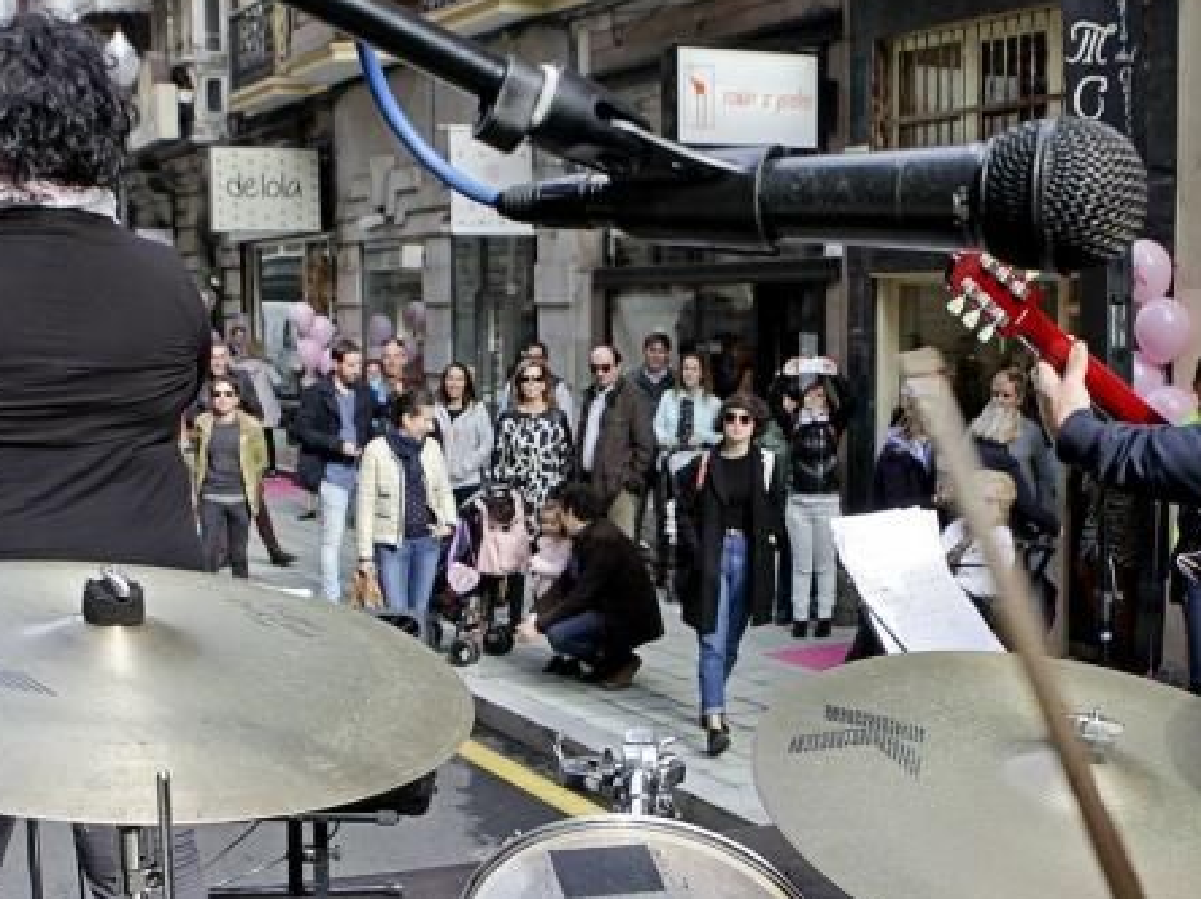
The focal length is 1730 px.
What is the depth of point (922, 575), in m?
3.600
